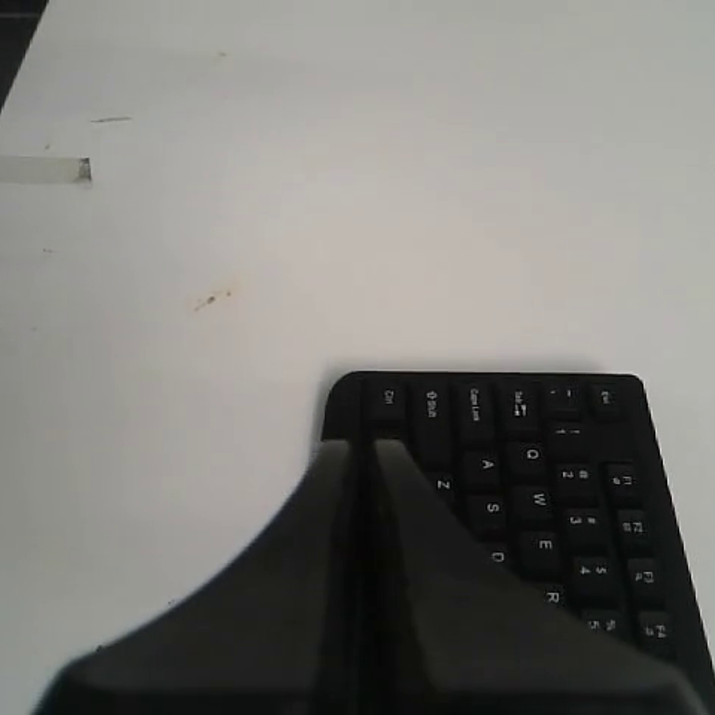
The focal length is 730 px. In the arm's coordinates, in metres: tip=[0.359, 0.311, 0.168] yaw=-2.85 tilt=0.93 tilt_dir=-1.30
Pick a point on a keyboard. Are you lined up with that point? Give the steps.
Keyboard: at (542, 462)
Spot straight below the gripper: (335, 682)
Offset right in the image ≈ 0.084 m
Offset up in the image ≈ 0.080 m
Image right, in the arm's axes = (cos(yaw), sin(yaw)) = (cos(-2.85), sin(-2.85)) = (-0.958, -0.287)
Image up, in the arm's axes = (-sin(yaw), cos(yaw)) = (0.287, -0.958)
Move = offset right · image right + offset up · image up = 0.084 · (-0.958, -0.287) + 0.080 · (0.287, -0.958) = (-0.058, -0.101) m
Target = tip + move = (0.359, 0.311) + (-0.058, -0.101) = (0.301, 0.210) m
Length of the move = √((-0.058)² + (-0.101)²) = 0.116 m
Lined up (within 0.02 m)? 0.116 ≥ 0.02, so no
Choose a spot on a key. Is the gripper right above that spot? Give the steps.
Key: at (431, 398)
Spot straight below the gripper: (335, 682)
Offset right in the image ≈ 0.039 m
Offset up in the image ≈ 0.109 m
Image right, in the arm's axes = (cos(yaw), sin(yaw)) = (cos(-2.85), sin(-2.85)) = (-0.958, -0.287)
Image up, in the arm's axes = (-sin(yaw), cos(yaw)) = (0.287, -0.958)
Move = offset right · image right + offset up · image up = 0.039 · (-0.958, -0.287) + 0.109 · (0.287, -0.958) = (-0.006, -0.116) m
Target = tip + move = (0.359, 0.311) + (-0.006, -0.116) = (0.353, 0.195) m
Length of the move = √((-0.006)² + (-0.116)²) = 0.116 m
Lined up (within 0.02 m)? 0.116 ≥ 0.02, so no
